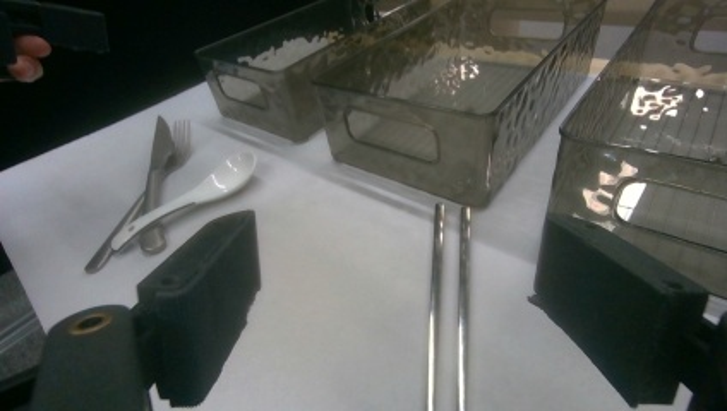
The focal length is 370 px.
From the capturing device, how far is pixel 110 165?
1.330 feet

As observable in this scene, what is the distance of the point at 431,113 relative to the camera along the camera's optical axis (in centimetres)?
23.7

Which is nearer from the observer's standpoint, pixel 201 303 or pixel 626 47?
pixel 201 303

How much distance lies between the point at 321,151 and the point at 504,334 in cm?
23.5

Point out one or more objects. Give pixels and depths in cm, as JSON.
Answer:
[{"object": "white ceramic soup spoon", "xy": [201, 194], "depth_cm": 32.0}, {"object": "table knife", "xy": [158, 168], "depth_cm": 36.4}, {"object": "fork", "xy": [179, 136], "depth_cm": 43.0}]

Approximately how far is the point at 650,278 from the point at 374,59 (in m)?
0.326

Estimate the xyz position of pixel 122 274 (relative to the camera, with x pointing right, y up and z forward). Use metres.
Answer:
(-0.178, -0.052, 0.274)

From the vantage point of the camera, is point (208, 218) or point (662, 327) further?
point (208, 218)

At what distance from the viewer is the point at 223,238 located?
0.271ft

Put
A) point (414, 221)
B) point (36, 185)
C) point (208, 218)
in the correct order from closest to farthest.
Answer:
point (414, 221), point (208, 218), point (36, 185)

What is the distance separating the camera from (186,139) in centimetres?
41.7

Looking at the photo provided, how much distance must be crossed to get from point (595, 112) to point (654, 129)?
101 millimetres

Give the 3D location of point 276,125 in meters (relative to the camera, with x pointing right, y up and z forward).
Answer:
(-0.088, 0.082, 0.382)

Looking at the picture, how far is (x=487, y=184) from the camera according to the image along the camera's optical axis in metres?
0.253

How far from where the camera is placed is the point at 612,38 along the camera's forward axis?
40.9 centimetres

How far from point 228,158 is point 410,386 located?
0.852 ft

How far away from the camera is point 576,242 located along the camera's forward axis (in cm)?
7.6

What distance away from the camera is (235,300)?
0.280ft
